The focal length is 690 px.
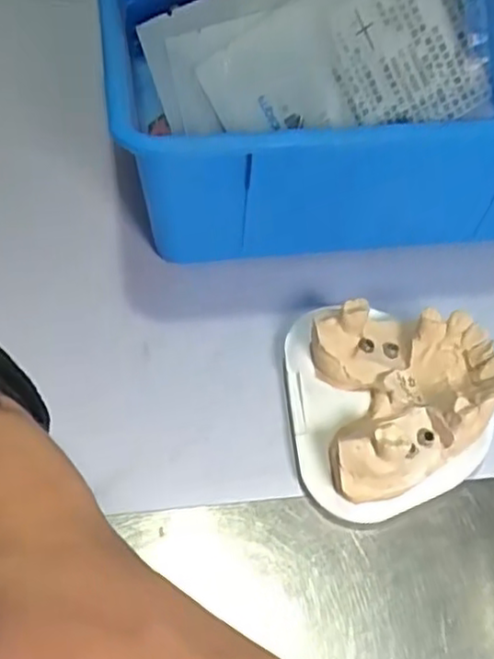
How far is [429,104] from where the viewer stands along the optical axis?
0.794 ft

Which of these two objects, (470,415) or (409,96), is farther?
(409,96)

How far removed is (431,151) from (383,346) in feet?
0.204

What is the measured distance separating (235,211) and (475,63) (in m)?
0.089

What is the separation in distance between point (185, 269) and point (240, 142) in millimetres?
67

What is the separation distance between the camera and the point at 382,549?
0.204 m

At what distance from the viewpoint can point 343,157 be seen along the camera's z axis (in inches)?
8.65

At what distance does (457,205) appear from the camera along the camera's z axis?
251 mm

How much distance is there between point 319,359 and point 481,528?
7.4 cm

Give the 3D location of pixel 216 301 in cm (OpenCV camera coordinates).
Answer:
(-1.1, -0.9, 25.6)

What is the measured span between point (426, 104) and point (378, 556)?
151 mm

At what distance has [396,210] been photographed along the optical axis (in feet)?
0.821

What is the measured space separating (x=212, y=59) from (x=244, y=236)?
0.058m

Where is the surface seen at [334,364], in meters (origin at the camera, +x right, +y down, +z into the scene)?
(0.028, 0.012, 0.221)

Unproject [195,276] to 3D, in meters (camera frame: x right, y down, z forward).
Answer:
(-0.019, -0.018, 0.261)

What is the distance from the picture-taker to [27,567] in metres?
0.112

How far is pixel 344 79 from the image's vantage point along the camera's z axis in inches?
9.65

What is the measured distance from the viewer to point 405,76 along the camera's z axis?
0.240m

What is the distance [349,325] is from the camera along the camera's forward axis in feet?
0.719

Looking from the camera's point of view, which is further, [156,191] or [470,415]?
[156,191]
